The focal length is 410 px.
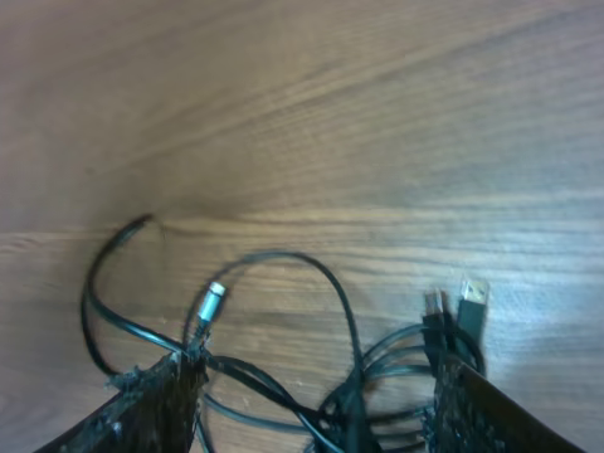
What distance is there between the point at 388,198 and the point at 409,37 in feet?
0.41

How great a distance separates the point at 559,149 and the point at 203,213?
0.838 feet

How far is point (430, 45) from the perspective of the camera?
0.923 feet

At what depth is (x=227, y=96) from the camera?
36.0 cm

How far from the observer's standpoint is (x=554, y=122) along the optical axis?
0.23 metres

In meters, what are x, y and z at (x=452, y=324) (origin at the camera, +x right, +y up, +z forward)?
(0.085, -0.055, 0.225)

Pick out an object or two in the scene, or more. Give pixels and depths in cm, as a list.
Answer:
- flat plug (473,302): 22.5 cm

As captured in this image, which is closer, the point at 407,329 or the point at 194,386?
the point at 194,386

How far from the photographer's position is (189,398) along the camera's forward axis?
0.09 meters

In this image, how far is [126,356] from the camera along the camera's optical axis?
33.5 cm

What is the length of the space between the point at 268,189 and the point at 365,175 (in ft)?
0.25

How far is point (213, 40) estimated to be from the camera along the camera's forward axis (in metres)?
0.39

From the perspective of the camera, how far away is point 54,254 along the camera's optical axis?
412 mm

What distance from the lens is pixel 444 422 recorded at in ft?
0.28

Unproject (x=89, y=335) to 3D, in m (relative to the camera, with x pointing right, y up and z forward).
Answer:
(-0.183, -0.094, 0.360)

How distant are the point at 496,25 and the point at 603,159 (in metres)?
0.11

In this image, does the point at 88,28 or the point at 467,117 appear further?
the point at 88,28

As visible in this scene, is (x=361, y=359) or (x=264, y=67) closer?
(x=361, y=359)
